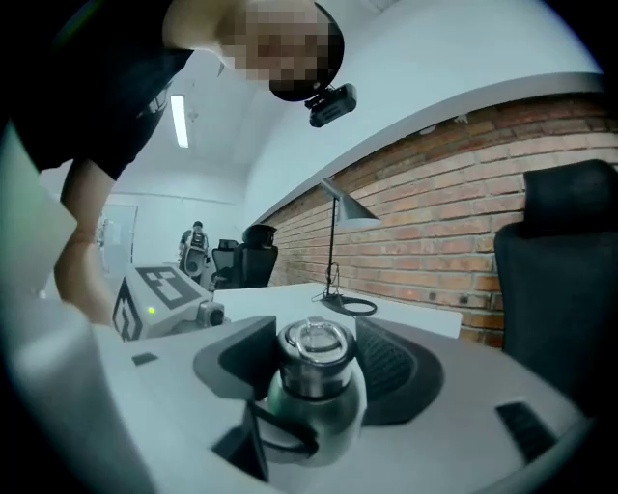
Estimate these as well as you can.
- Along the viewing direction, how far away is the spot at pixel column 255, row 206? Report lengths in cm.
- Approximately 216.1 cm
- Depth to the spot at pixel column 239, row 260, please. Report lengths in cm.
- Approximately 94.1 cm
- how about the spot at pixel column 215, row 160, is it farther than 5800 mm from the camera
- No
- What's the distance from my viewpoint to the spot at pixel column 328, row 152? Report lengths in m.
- Approximately 0.724 m
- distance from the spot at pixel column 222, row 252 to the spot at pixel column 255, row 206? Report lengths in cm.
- Approximately 89.5 cm
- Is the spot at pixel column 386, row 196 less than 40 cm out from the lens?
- No
